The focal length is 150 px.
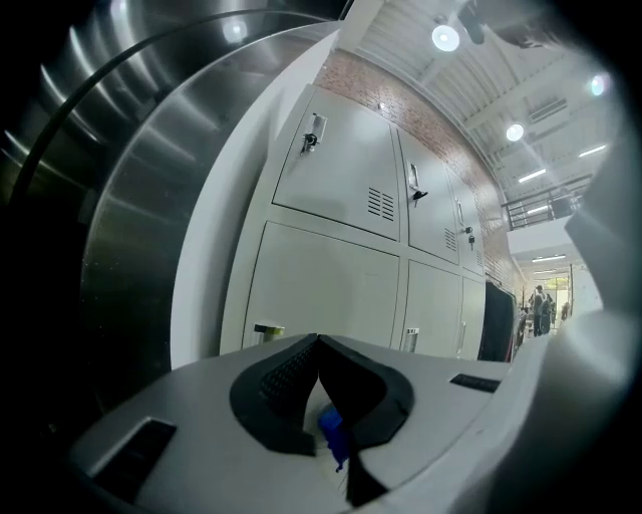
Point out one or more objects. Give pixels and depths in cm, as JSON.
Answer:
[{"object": "doors", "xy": [327, 290], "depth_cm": 23.2}]

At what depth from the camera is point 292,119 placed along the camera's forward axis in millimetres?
260

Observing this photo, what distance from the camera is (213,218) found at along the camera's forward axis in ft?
0.461

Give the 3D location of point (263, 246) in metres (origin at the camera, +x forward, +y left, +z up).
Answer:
(0.211, 0.084, 0.015)

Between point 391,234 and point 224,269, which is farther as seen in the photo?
point 391,234

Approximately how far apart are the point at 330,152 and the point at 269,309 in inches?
12.33

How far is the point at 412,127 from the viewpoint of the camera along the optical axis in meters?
1.221

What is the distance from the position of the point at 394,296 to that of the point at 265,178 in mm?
316

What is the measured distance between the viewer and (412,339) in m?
0.274

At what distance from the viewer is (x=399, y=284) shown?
28.0 centimetres

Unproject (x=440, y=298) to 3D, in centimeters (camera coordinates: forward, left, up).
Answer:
(32.2, -30.6, -10.8)

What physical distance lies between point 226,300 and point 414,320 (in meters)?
0.354

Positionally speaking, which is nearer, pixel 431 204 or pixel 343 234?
pixel 343 234

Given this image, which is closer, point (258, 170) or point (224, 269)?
point (224, 269)

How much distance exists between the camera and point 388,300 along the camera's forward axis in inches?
10.47

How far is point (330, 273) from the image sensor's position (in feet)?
0.780

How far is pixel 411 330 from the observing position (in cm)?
27.6

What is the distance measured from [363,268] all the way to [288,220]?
15.0 cm
